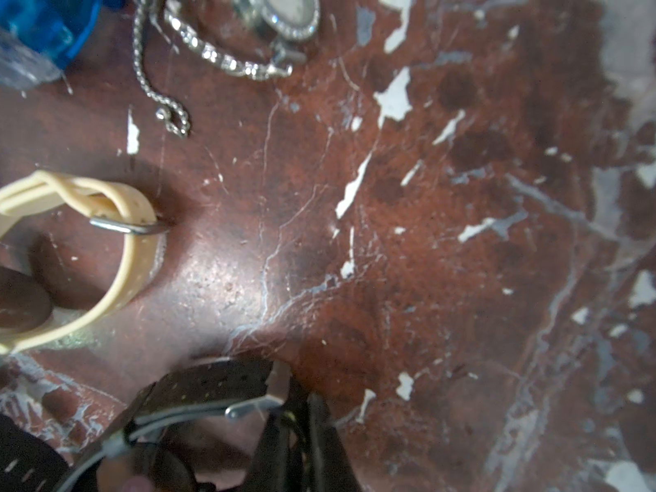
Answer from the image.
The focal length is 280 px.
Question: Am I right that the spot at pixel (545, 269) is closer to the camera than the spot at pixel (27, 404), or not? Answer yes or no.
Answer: yes

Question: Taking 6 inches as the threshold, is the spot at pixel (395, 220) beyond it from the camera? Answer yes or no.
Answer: no

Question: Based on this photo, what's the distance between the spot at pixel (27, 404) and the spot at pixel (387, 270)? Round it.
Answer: 6 inches

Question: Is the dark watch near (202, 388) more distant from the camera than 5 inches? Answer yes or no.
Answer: no

